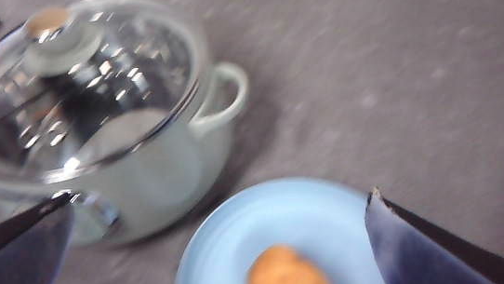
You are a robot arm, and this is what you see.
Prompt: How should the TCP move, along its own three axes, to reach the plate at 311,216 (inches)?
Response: You'd move 3.4 in to the right, 6.0 in down and 8.6 in forward.

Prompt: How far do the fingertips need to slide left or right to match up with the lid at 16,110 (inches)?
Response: Looks like 8.3 in to the left.

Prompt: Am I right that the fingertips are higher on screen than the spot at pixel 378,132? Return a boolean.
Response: False.

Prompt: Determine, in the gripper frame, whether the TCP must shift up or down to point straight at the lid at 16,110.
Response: In gripper coordinates, pointing straight at the lid at 16,110 requires the gripper to move down.

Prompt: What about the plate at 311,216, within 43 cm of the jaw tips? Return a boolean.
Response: true

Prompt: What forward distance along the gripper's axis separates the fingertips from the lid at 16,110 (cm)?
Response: Looks like 29.5 cm.

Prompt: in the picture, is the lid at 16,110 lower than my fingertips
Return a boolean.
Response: False.

